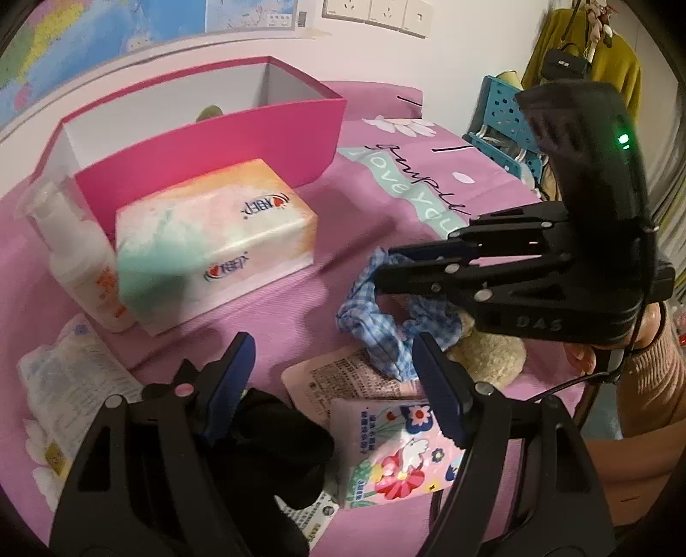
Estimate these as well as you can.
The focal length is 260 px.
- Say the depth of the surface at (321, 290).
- Roughly 18.6 cm
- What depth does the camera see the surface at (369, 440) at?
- Roughly 9.4 cm
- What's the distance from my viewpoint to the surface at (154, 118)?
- Roughly 22.9 cm
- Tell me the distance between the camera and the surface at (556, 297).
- Roughly 8.0 cm
